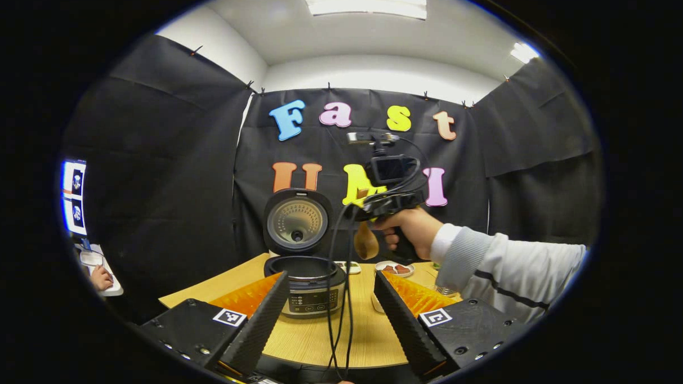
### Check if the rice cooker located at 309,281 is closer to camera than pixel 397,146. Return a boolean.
true

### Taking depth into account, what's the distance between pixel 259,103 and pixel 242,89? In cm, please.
About 20.2 centimeters, straight-line.

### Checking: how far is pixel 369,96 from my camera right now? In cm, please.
112.2 centimeters or so.

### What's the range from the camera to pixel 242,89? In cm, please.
95.7 centimeters from the camera.

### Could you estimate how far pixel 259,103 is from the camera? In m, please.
Looks like 1.095 meters.

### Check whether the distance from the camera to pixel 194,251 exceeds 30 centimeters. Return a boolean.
true

